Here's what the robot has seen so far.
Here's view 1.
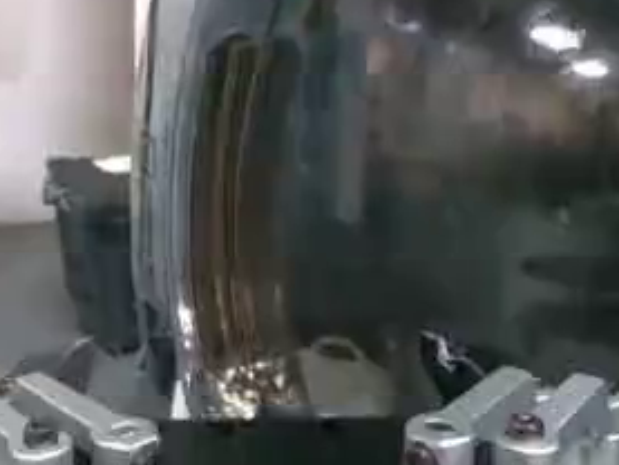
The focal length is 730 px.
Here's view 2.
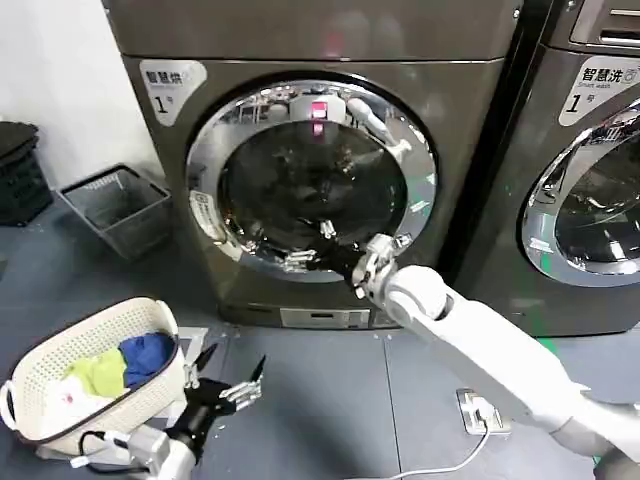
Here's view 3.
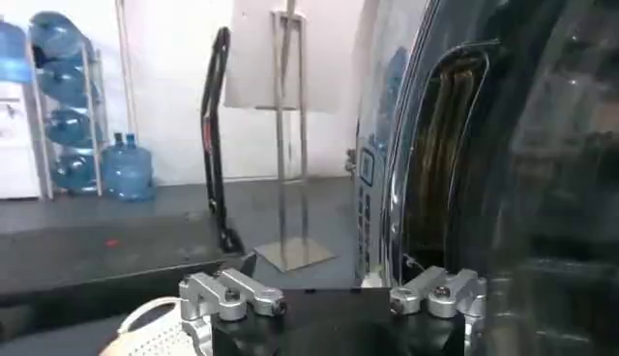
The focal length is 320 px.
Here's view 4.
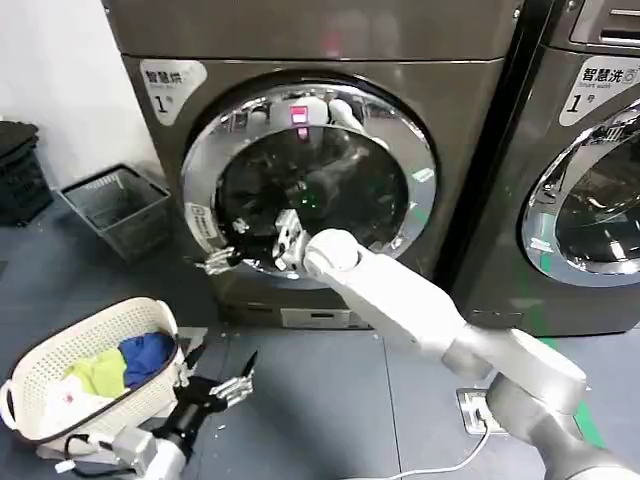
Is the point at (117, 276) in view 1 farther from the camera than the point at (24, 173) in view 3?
nope

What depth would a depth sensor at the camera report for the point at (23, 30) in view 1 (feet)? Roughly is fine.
5

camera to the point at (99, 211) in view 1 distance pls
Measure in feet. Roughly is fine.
5

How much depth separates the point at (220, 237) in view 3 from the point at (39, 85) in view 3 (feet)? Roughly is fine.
4

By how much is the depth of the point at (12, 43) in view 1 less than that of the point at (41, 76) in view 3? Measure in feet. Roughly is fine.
2

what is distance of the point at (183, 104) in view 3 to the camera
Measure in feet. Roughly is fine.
9

